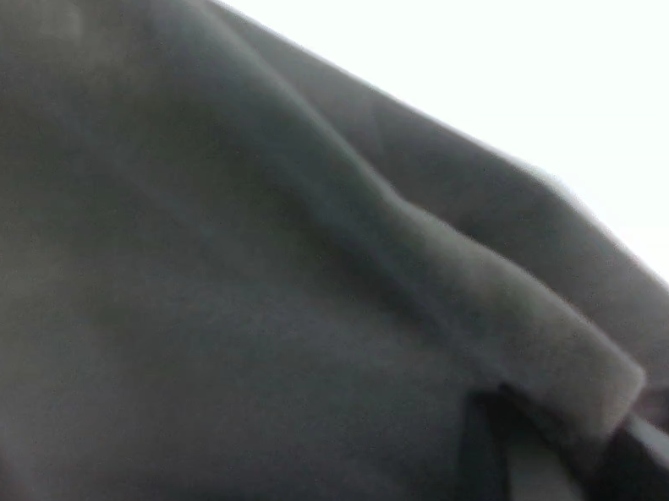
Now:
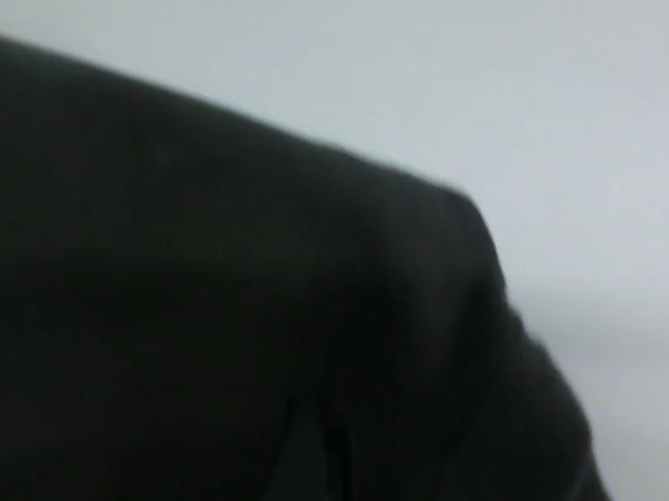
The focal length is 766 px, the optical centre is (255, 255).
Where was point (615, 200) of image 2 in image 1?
out of view
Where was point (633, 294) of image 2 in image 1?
out of view
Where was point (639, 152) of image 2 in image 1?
out of view
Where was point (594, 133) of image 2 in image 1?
out of view
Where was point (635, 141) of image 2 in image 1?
out of view
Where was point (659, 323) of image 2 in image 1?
out of view
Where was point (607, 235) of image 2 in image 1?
out of view
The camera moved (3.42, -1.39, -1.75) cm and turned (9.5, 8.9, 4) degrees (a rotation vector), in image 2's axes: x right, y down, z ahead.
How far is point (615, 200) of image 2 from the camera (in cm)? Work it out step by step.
Match in image 1: out of view, so can't triangulate
Depth: about 16.9 cm
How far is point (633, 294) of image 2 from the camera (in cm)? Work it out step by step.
Match in image 1: out of view, so can't triangulate
Depth: about 17.0 cm
